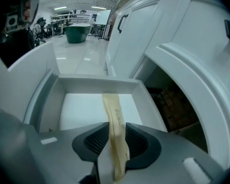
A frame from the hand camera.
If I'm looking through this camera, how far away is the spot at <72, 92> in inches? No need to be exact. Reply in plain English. Around 6 in.
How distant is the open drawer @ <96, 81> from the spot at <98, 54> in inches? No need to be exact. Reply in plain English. About 45 in apart.
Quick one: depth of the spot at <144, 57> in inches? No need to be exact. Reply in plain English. 5 in, roughly.
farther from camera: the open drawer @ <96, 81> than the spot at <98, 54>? no
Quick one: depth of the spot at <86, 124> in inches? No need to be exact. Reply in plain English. About 5 in from the camera.
